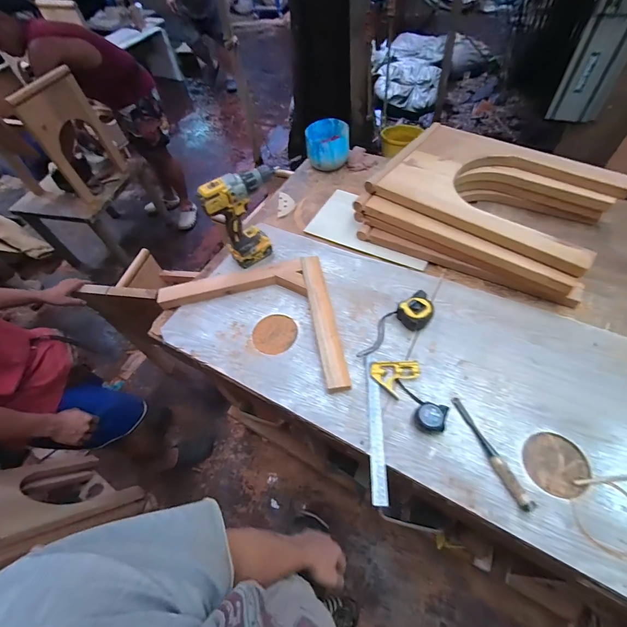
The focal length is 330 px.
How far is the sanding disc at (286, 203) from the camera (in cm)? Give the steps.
Edge pixels: (282, 192), (282, 218)
Actual size: about 8.9 cm
Apparent size = 218 - 192 = 26 px
Depth = focal length * actual size / apparent size = 330 * 8.9 / 26 = 113.0 cm
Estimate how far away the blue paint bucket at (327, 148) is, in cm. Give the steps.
Edge pixels: (327, 118), (327, 172)
Actual size: about 19.9 cm
Apparent size = 172 - 118 = 54 px
Depth = focal length * actual size / apparent size = 330 * 19.9 / 54 = 121.6 cm
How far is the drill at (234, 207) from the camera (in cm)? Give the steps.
Edge pixels: (244, 171), (244, 268)
Actual size: about 26.5 cm
Apparent size = 268 - 171 = 97 px
Depth = focal length * actual size / apparent size = 330 * 26.5 / 97 = 90.2 cm
